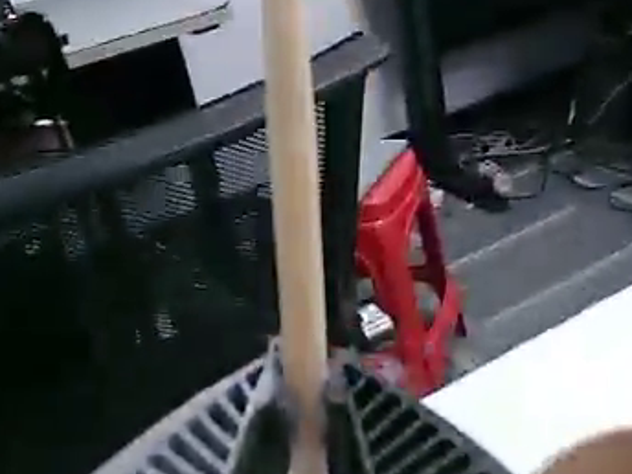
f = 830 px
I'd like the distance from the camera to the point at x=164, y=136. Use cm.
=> Roughly 45.5 centimetres.
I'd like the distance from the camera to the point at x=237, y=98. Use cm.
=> Roughly 48.3 centimetres.
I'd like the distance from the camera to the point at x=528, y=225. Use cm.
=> Roughly 212.9 centimetres.
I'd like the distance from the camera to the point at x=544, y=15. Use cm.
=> Roughly 256.9 centimetres.
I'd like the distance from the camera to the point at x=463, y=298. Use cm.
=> Roughly 189.8 centimetres.
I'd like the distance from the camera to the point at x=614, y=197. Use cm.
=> Roughly 216.1 centimetres.
